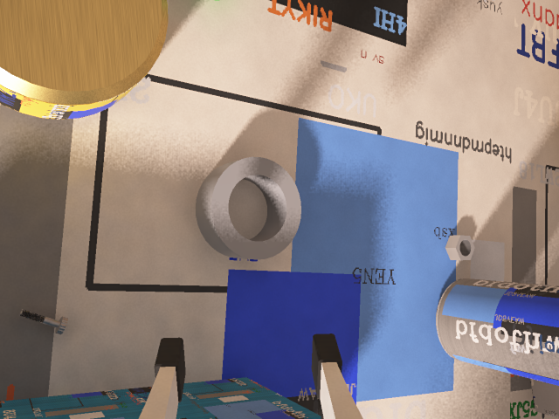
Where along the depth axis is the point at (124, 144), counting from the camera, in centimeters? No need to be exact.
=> That's 23 centimeters.
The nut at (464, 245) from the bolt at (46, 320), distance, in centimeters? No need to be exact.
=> Estimated: 26 centimeters.
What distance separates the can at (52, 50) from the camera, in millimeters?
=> 178 millimeters or so.
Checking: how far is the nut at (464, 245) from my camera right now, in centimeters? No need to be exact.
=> The nut at (464, 245) sits about 34 centimeters away.
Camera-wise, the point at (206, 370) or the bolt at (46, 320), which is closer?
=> The bolt at (46, 320), I think.
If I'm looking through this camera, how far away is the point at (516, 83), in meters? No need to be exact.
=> 0.38 meters.
